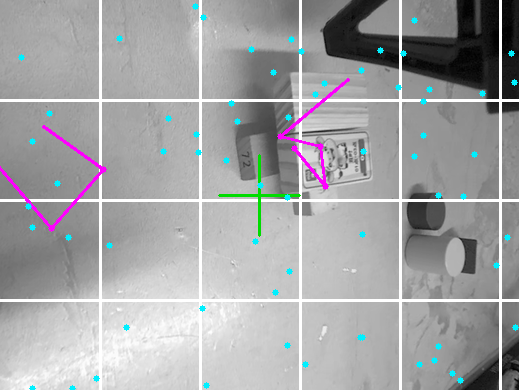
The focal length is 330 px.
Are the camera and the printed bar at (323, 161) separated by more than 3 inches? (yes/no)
yes
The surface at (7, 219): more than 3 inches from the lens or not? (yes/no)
yes
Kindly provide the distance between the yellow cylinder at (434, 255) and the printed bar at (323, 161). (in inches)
7 inches
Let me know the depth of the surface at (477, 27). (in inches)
6 inches
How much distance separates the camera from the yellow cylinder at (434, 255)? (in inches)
12 inches
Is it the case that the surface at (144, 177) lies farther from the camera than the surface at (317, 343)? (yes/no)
no
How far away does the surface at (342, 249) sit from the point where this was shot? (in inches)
11 inches
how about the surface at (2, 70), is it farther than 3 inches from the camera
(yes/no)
yes
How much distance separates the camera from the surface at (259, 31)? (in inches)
9 inches
